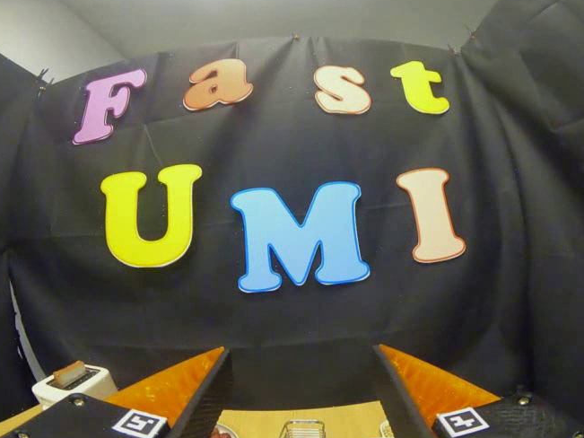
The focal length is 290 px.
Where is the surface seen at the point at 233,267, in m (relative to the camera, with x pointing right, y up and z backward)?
(-0.135, -0.128, -0.660)

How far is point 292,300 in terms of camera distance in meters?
0.650

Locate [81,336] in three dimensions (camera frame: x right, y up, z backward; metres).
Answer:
(-0.601, -0.366, -0.608)

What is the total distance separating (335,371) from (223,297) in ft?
1.113

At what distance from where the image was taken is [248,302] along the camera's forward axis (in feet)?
2.116

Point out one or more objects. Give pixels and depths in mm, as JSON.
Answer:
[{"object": "white toaster", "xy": [74, 383], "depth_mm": 355}]

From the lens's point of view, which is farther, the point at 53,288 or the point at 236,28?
the point at 236,28

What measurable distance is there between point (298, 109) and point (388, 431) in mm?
888

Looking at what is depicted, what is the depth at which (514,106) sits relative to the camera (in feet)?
2.258

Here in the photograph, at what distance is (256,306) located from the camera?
2.113 ft

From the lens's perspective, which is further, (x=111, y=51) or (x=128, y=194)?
(x=111, y=51)

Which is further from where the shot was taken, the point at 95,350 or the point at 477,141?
the point at 477,141

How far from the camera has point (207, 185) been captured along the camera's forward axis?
0.695m

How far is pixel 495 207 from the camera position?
70.9 centimetres

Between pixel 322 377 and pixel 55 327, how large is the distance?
0.795 metres

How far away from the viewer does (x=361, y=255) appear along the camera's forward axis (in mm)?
677

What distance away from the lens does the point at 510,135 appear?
2.388 ft

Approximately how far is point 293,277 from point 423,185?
17.03 inches
